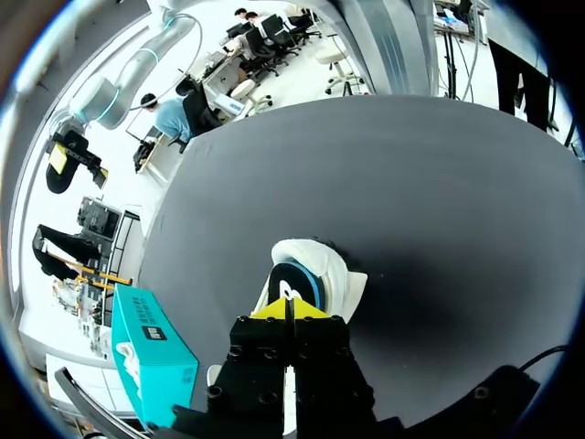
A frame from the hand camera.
viewer distance to the spot at pixel (285, 153) = 37.9 centimeters
the dark insole seen at (297, 278) depth = 16.1 centimeters
camera depth of the spot at pixel (148, 173) = 207.6 centimeters
distant one of the spot at pixel (307, 280), the spot at pixel (244, 131) = The spot at pixel (244, 131)
the spot at pixel (141, 161) observed depth = 174.5 centimeters
the spot at pixel (301, 87) minus the spot at pixel (163, 311) depth = 146.5 centimeters
